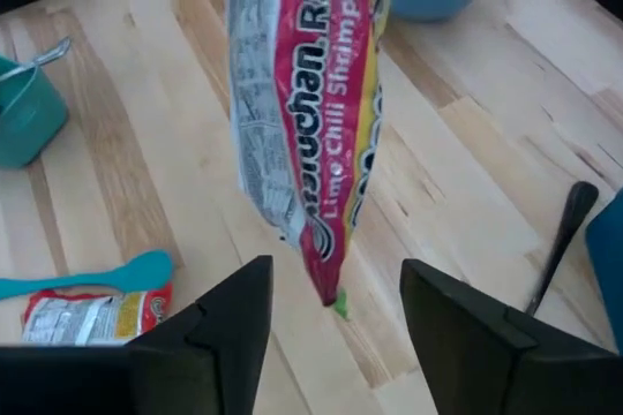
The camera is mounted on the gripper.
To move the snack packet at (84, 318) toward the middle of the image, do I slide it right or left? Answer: right
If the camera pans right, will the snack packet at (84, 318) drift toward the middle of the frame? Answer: no
